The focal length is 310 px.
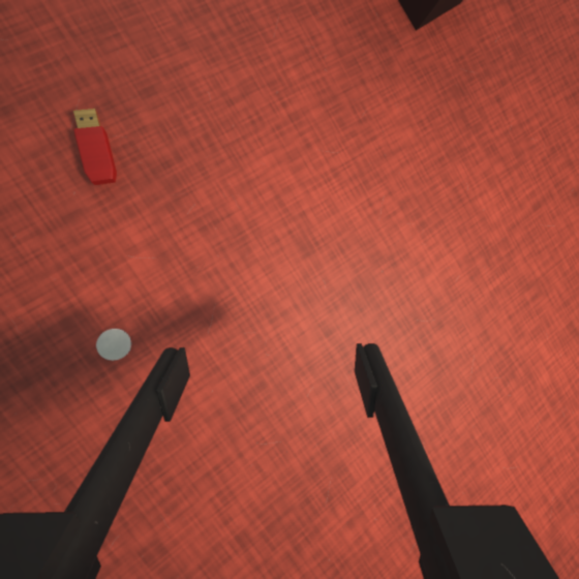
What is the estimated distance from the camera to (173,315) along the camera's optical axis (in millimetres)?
204

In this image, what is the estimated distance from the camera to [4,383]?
0.181m

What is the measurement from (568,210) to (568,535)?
293mm

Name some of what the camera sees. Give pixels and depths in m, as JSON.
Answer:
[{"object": "USB stick", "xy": [94, 148], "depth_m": 0.187}, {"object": "coin", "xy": [114, 344], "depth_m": 0.194}]

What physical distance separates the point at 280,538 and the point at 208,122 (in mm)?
291

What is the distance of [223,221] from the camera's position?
0.213 meters

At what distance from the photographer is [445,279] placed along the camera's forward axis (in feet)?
0.836

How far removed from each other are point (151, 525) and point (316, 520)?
4.40 inches

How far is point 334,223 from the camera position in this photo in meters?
0.233

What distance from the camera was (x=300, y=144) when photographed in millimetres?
228

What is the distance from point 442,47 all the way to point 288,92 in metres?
0.143

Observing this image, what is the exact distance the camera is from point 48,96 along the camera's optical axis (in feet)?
0.623

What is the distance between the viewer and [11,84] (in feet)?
0.608

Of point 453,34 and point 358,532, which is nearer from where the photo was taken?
point 358,532

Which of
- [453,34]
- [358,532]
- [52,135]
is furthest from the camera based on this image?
[453,34]

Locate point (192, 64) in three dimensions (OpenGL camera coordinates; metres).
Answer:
(-0.065, 0.151, -0.211)

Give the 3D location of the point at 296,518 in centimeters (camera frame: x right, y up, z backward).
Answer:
(0.5, -16.2, -22.1)

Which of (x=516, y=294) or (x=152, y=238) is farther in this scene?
(x=516, y=294)
